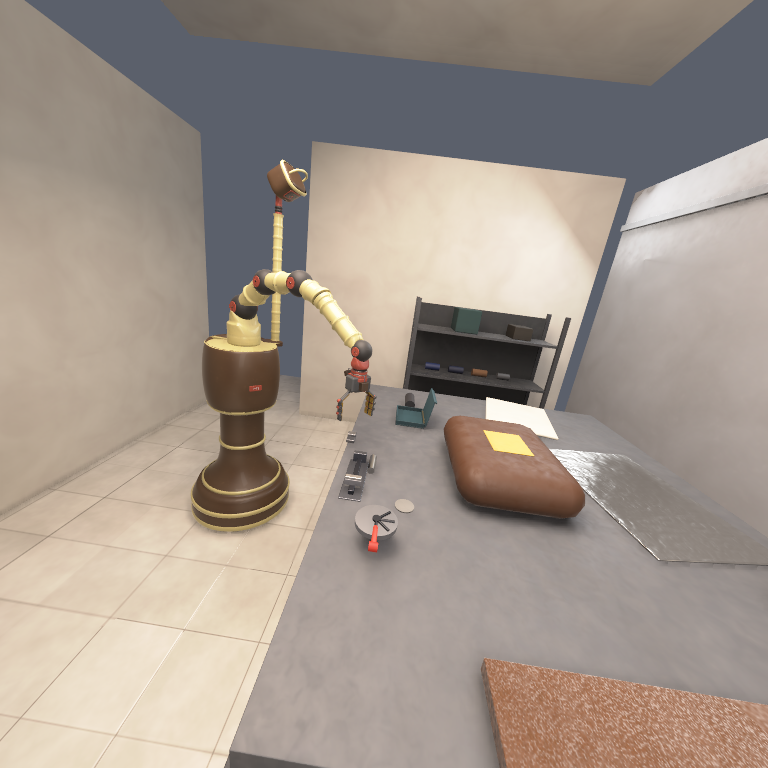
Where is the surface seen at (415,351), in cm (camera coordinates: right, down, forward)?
(27.9, -28.8, 276.6)

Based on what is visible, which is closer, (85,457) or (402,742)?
(402,742)

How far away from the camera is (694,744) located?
0.473 meters

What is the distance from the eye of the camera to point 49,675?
1043 mm

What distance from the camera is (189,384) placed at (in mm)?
2959

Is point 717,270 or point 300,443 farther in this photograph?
point 300,443

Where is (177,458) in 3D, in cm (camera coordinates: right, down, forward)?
(-149.6, 54.0, 225.9)

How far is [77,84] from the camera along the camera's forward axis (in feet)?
5.520

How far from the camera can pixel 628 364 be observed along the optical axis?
200.3 centimetres

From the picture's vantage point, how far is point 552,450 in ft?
4.743

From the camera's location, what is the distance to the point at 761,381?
1.265 meters

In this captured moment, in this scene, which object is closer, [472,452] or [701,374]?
[472,452]

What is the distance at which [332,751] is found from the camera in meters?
0.442

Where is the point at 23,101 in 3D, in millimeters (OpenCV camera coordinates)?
(-1700, -1332, 1471)

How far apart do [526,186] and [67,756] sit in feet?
12.153

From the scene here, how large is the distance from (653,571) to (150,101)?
3.600 meters

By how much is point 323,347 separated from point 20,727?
99.98 inches

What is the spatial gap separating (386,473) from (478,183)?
2508mm

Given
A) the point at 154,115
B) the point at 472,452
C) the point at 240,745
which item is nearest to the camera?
the point at 240,745

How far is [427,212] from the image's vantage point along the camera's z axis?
2.603 m

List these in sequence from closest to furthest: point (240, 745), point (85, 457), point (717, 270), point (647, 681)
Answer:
point (240, 745) < point (647, 681) < point (717, 270) < point (85, 457)

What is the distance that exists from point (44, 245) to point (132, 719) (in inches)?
84.20

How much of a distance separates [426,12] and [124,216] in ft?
7.713
